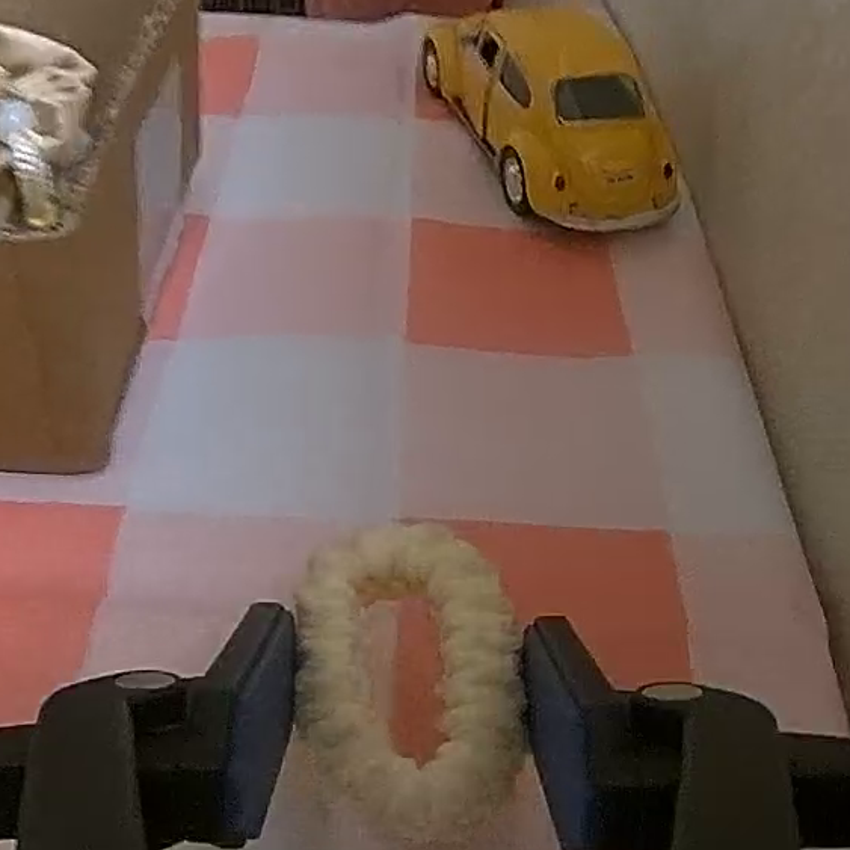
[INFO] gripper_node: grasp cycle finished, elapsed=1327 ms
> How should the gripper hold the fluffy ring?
Gently, by its outer sides
> How far should the jaws open to grab the yellow toy car seen at (x=557, y=121) in centimeters?
5.2 cm
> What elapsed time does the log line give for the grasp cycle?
1327 ms
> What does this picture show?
A gripper's two dark jaws are on either side of a fluffy cream ring over a red and white checked cloth, with a yellow toy car further back and a brown box on the left.
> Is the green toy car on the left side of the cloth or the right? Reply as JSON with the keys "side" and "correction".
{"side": "right", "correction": "The toy car is yellow, not green."}
